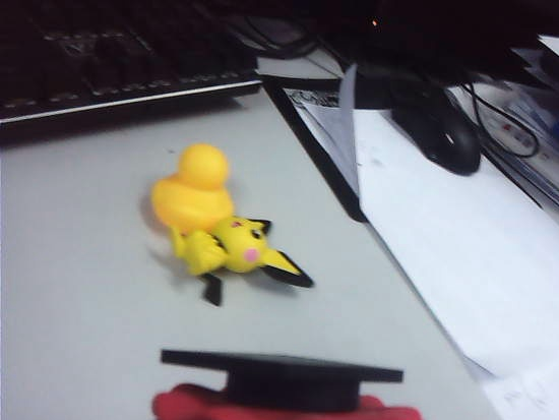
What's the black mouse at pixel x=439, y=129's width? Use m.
About 0.056 metres across.
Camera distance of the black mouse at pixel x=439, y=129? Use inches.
Looks like 17.8 inches.
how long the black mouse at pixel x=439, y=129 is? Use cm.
Maybe 10.3 centimetres.
